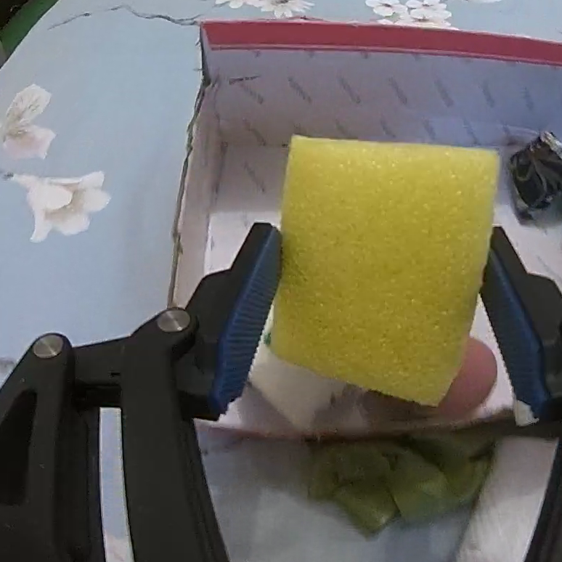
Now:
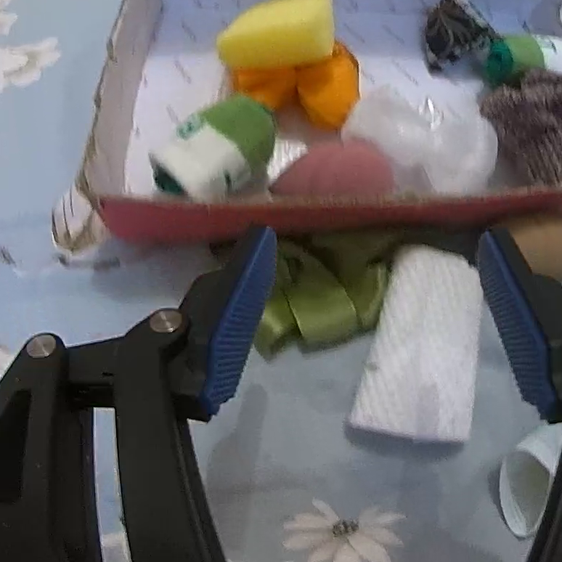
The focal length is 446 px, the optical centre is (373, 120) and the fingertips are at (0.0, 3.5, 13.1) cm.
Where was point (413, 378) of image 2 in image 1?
[509, 549]
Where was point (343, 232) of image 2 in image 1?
[445, 431]
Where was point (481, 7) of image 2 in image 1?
out of view
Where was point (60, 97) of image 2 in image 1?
[119, 262]
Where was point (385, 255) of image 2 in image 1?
[487, 450]
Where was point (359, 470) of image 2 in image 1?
out of view
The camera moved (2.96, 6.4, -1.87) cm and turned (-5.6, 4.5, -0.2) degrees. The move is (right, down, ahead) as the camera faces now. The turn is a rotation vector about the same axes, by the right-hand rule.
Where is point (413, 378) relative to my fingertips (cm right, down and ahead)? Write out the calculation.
In image 1: (509, 549)
Lens distortion: too large to triangulate
Depth by eye ~ 14.8 cm
Right of the camera ~ 1.5 cm
Down from the camera ~ 9.8 cm
Offset = (right, down, depth) - fingertips = (1.5, 9.8, 14.8) - (0.0, 3.5, 13.1) = (1.5, 6.3, 1.7) cm
Is that point where the fingertips would close? no
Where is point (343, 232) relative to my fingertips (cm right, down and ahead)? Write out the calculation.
In image 1: (445, 431)
Lens distortion: too large to triangulate
Depth by eye ~ 18.1 cm
Right of the camera ~ -1.2 cm
Down from the camera ~ 4.7 cm
Offset = (right, down, depth) - fingertips = (-1.2, 4.7, 18.1) - (0.0, 3.5, 13.1) = (-1.2, 1.2, 5.0) cm
Is that point where the fingertips would close? no
